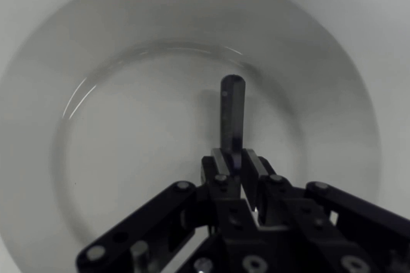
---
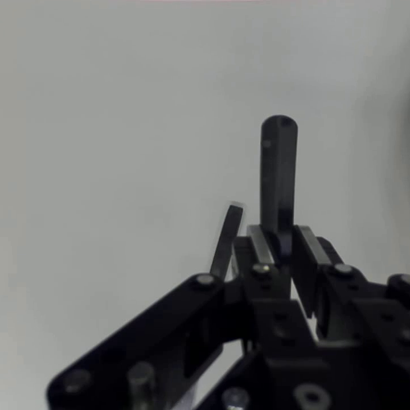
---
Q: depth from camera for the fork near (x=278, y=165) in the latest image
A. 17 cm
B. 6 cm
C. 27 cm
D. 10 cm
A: A. 17 cm
